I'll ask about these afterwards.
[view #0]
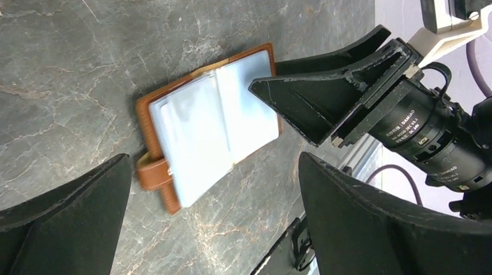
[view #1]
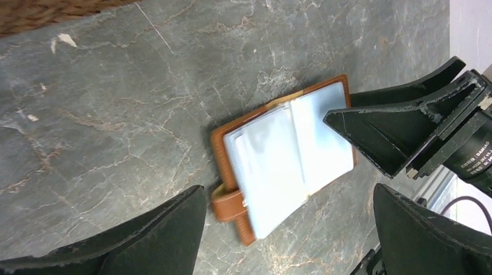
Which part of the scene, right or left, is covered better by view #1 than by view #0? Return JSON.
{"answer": "left"}

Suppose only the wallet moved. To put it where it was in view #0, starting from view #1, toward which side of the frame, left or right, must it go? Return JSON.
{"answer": "left"}

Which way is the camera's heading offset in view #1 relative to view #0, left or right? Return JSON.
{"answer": "left"}

